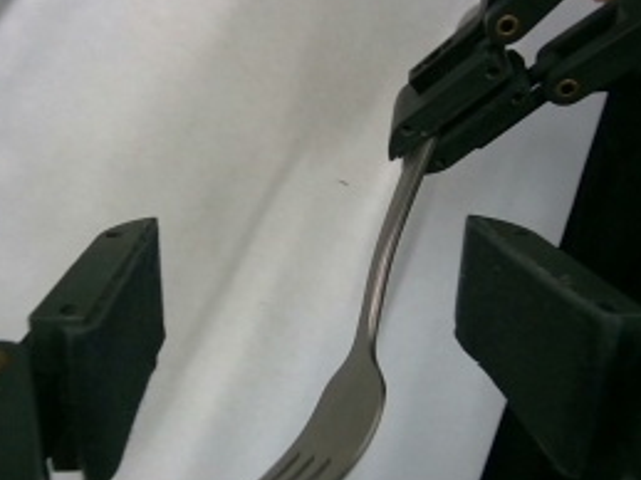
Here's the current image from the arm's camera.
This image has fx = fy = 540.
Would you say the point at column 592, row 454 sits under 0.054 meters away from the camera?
Nope.

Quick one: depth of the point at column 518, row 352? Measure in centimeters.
Close to 8.8 centimeters.

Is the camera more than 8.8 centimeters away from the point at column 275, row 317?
Yep.

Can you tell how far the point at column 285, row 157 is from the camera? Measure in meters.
Roughly 0.210 meters from the viewpoint.

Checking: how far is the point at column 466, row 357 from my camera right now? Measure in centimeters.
20.6 centimeters or so.

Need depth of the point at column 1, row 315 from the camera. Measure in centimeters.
Roughly 17.5 centimeters from the viewpoint.

